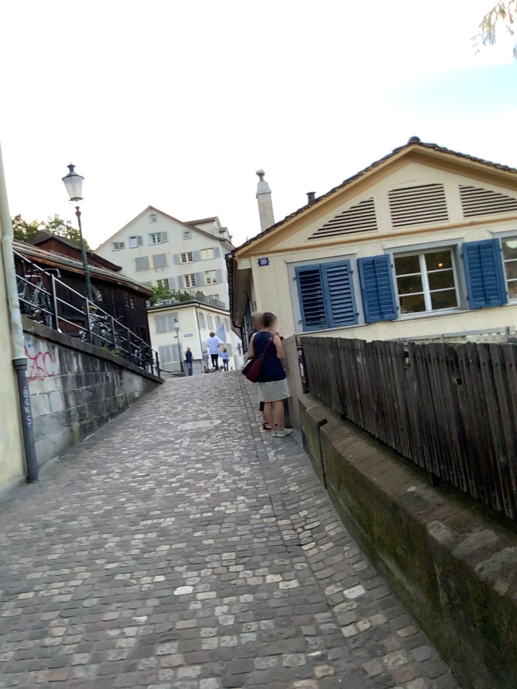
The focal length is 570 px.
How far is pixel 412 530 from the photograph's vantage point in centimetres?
245

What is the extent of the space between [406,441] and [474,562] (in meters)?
1.00

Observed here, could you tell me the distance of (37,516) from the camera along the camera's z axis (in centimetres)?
482

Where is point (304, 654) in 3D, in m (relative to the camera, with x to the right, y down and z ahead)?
(0.20, 1.38, 2.49)

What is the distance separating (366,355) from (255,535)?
1.53 metres

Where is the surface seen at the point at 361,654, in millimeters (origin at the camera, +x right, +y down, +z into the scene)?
(441, 1350, 2430)

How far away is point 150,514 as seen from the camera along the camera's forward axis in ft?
15.1

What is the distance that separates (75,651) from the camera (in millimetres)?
2682

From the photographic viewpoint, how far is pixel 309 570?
3.26 meters

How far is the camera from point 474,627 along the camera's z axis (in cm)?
188

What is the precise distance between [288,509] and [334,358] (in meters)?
1.23

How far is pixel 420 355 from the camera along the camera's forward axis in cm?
244

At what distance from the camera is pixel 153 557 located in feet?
12.2

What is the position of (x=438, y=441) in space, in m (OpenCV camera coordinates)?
(0.76, 0.44, 2.39)

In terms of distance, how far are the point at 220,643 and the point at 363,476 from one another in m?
1.10

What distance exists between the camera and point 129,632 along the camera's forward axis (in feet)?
9.18
